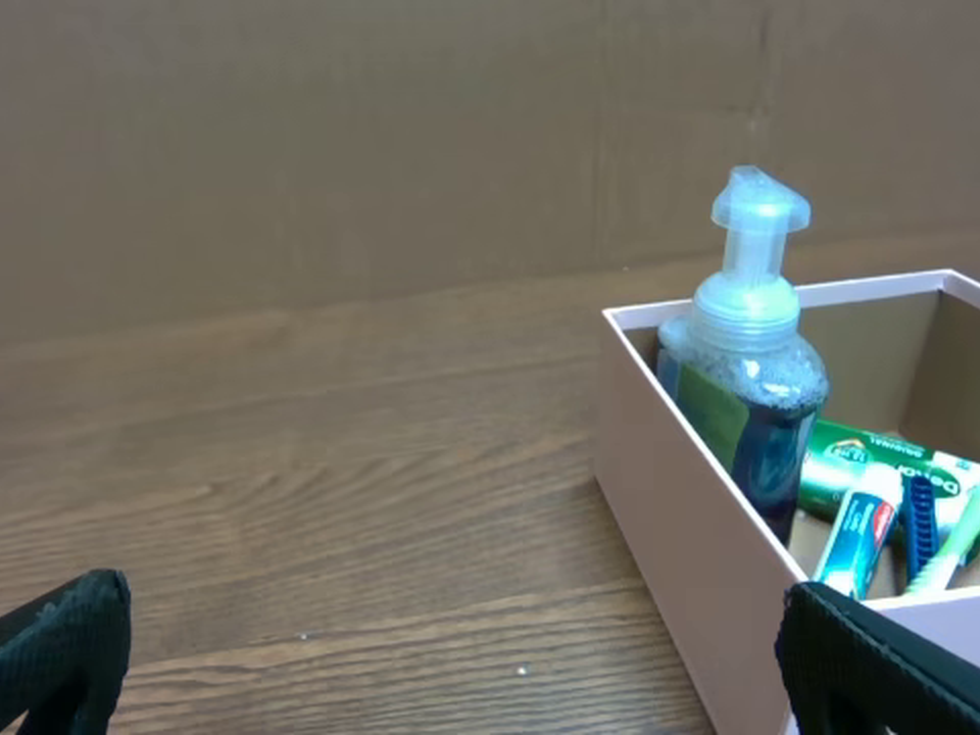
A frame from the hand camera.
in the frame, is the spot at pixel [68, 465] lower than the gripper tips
no
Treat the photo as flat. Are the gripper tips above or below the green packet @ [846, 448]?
below
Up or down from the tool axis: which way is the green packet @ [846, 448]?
down
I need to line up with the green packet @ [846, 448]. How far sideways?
right 7.6 inches
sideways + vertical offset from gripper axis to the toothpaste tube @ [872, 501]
right 7.1 inches; down 4.1 inches
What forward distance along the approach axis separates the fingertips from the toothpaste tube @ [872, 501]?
6.4 inches
